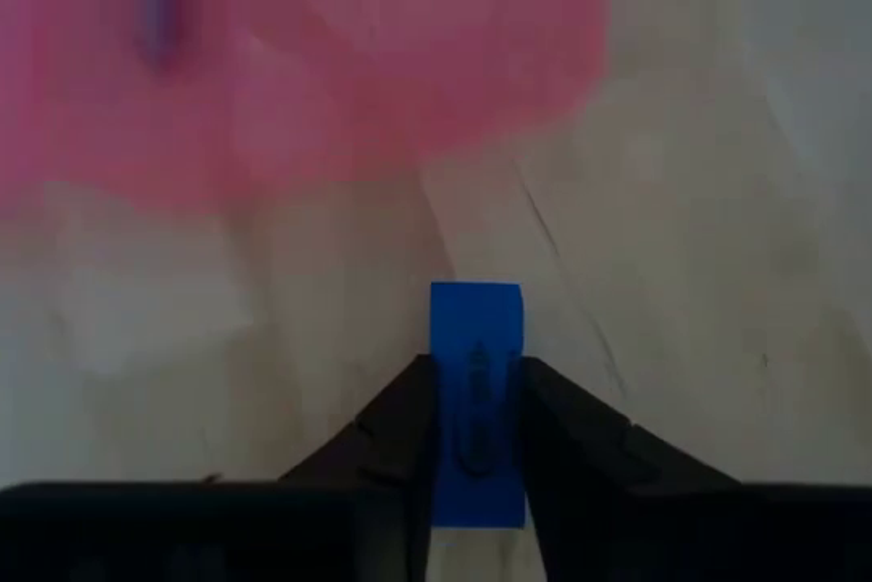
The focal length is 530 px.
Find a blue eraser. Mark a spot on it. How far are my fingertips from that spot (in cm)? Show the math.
Where the fingertips would meet: at (483, 388), depth ≈ 11.0 cm
Blue eraser: at (477, 403), depth ≈ 9.8 cm
Forward = object depth - fingertip depth = 9.8 - 11.0 = -1.2 cm
Right of the fingertips ≈ -0.2 cm
Down from the fingertips ≈ 0.1 cm
Total distance = √(forward² + right² + down²) = √((-1.2)² + (-0.2)² + 0.1²) = 1.2 cm
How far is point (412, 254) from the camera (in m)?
0.134
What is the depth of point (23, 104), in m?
0.139
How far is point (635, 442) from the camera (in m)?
0.070
